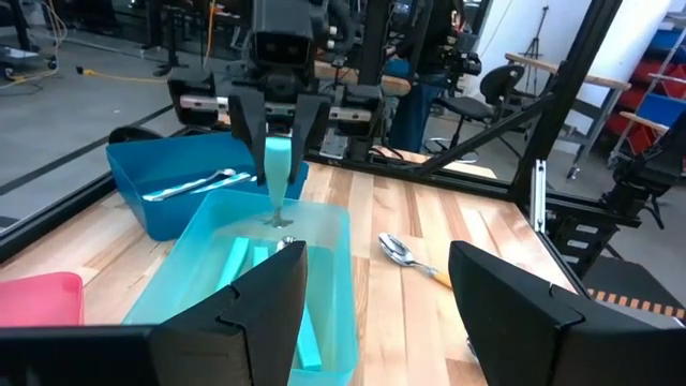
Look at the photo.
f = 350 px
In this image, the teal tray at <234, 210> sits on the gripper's left.
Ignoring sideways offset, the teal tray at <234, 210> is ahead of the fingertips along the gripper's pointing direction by 13 inches.
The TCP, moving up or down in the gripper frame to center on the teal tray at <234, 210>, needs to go 5 inches down.
